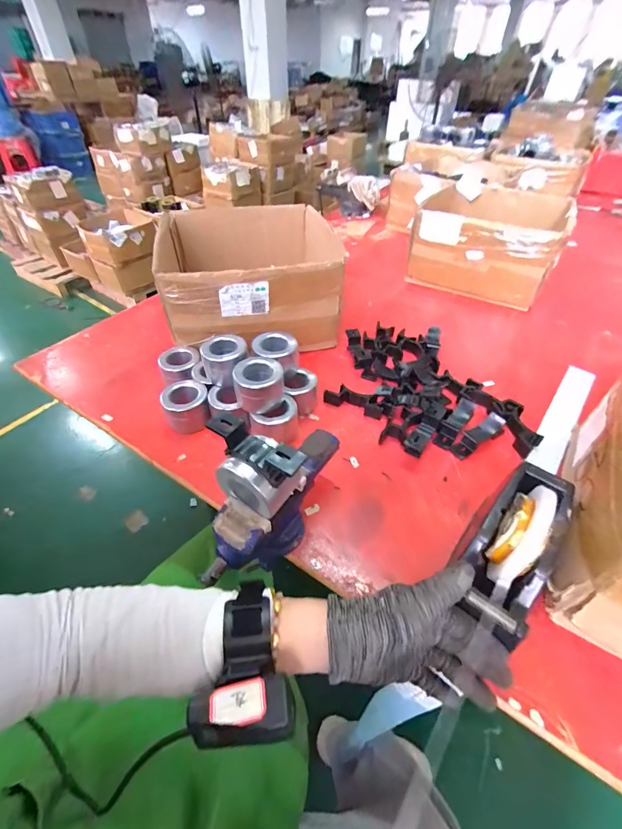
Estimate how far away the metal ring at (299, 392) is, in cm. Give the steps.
Edges: (301, 368), (301, 416)
Physical size ≈ 8.1 cm
Size in pixels = 416 − 368 = 48 px
Focal length ≈ 350 px
Depth = focal length × physical size ÷ size in pixels = 350 × 8.1 ÷ 48 = 59.1 cm
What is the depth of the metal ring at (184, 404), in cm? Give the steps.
Edges: (184, 380), (184, 434)
Physical size ≈ 8.5 cm
Size in pixels = 434 − 380 = 54 px
Depth = focal length × physical size ÷ size in pixels = 350 × 8.5 ÷ 54 = 55.1 cm
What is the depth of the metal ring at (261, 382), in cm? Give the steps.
Edges: (258, 357), (258, 413)
Physical size ≈ 8.3 cm
Size in pixels = 413 − 357 = 56 px
Depth = focal length × physical size ÷ size in pixels = 350 × 8.3 ÷ 56 = 51.9 cm
